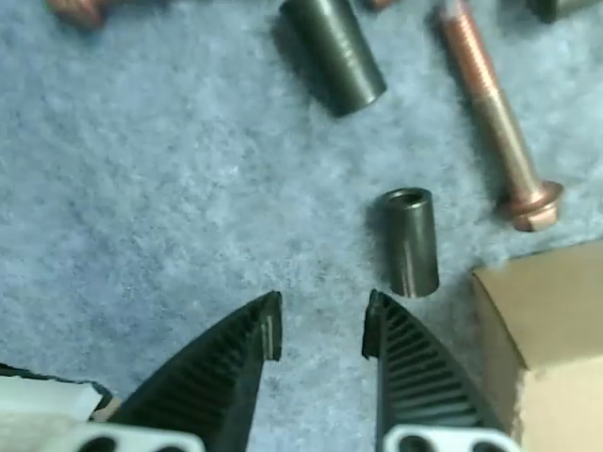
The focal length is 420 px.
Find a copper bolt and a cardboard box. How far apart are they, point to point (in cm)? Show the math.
Copper bolt: pixel (532, 204), depth ~ 13.5 cm
Cardboard box: pixel (541, 301), depth ~ 13.0 cm
Gap across the image ~ 3.0 cm
Depth gap = 13.5 - 13.0 = 0.5 cm
Distance = sqrt(gap across the image**2 + depth gap**2) = sqrt(3.0**2 + 0.5**2) = 3.0 cm
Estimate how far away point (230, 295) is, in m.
0.166
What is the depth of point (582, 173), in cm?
14.2
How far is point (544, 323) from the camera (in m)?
0.122
